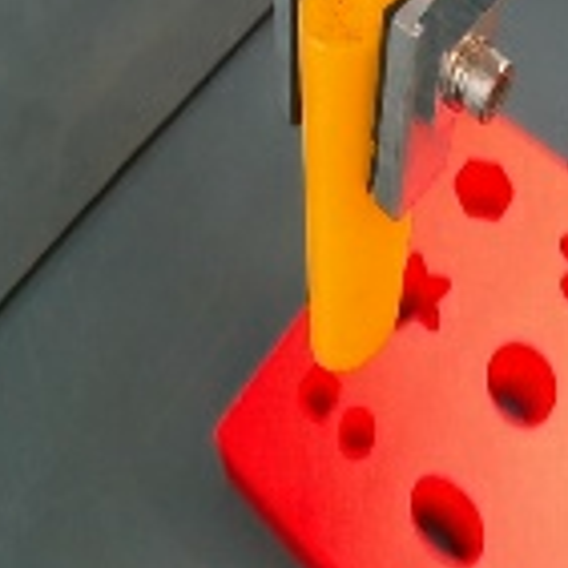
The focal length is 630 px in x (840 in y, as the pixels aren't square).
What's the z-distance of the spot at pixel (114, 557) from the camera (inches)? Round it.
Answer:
14
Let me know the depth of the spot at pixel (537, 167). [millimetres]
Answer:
371
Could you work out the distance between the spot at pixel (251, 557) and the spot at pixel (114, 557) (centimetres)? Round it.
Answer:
7
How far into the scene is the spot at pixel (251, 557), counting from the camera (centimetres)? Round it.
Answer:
34
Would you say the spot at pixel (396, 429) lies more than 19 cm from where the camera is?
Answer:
Yep.
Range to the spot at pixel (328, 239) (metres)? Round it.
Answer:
0.17
